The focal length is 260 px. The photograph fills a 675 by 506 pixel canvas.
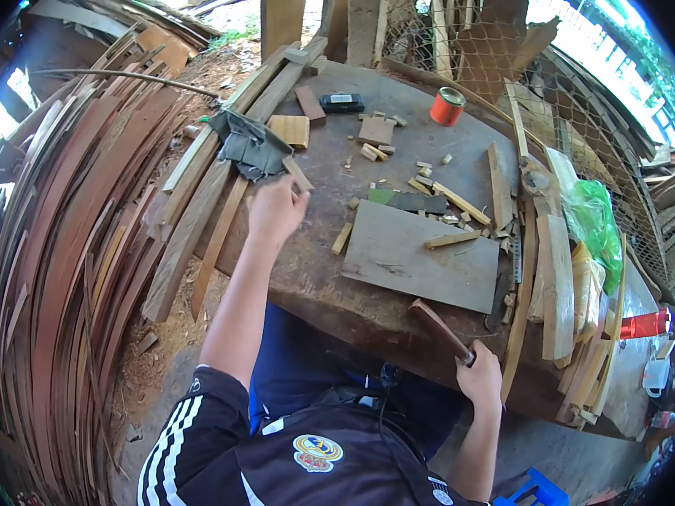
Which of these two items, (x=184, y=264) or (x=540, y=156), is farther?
(x=540, y=156)

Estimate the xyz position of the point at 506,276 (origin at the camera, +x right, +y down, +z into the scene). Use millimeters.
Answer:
(364, 47, 471)

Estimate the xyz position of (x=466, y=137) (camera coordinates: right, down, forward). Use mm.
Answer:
(343, -305, 577)

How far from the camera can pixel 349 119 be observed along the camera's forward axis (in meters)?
0.562

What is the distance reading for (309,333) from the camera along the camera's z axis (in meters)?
0.615

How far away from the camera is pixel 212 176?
1.560ft

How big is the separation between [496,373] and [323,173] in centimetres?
51.7

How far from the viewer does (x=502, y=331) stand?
0.442 m

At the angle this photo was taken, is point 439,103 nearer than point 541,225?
No

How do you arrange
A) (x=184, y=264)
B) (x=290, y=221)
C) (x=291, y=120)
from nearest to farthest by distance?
(x=290, y=221) → (x=184, y=264) → (x=291, y=120)

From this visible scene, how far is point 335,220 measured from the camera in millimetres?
495

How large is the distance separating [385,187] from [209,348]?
0.441m

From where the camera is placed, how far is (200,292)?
42.6cm

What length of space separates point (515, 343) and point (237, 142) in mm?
724

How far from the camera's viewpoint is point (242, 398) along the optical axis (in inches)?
12.31

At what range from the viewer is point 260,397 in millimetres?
501

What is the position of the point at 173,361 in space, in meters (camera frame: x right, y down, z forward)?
(-0.860, 0.569, 1.081)

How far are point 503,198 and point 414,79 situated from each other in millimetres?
558

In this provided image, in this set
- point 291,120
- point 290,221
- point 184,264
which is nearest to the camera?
point 290,221

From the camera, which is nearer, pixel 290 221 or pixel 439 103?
pixel 290 221

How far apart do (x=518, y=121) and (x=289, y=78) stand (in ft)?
2.333

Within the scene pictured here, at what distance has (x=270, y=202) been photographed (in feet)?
1.303

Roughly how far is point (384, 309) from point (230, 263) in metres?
0.301
